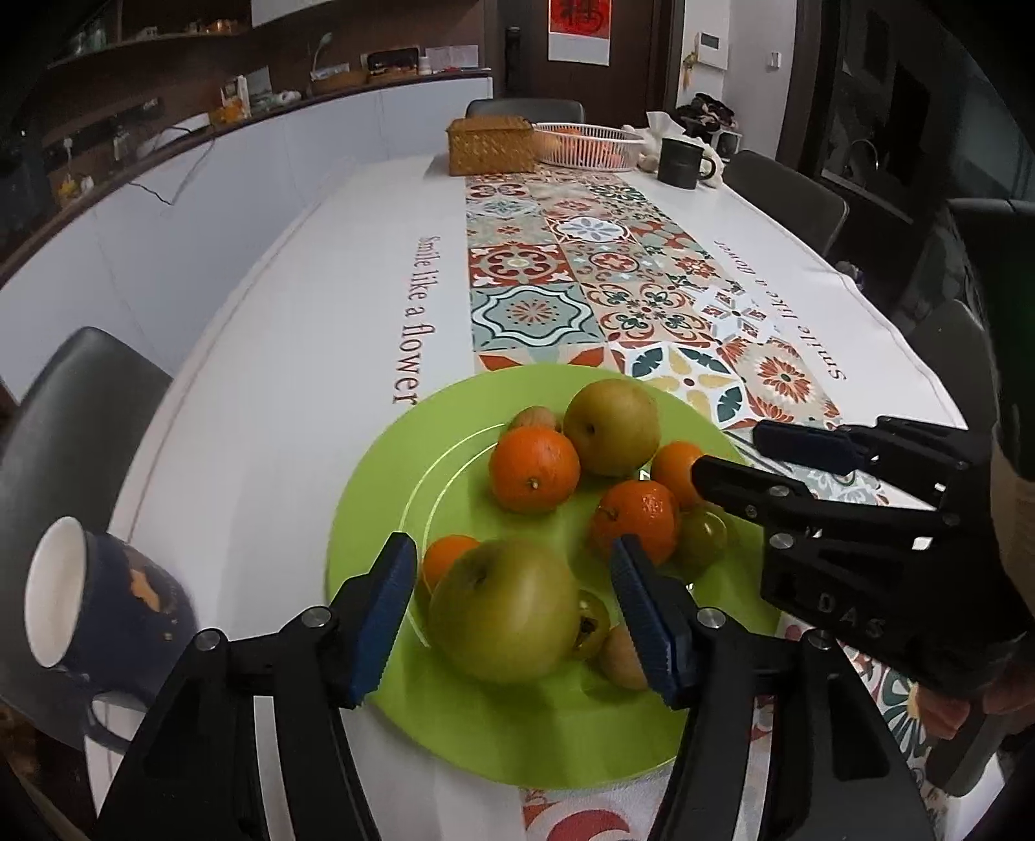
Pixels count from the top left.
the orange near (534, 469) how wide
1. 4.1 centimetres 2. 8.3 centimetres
1
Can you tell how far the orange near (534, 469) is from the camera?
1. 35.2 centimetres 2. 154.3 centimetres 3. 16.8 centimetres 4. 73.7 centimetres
3
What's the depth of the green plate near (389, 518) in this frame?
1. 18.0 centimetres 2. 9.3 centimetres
1
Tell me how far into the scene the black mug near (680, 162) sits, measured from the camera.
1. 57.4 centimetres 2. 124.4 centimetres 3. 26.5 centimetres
1
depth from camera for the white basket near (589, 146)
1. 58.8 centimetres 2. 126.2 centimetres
1
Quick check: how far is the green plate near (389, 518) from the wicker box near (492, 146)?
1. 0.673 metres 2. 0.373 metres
1
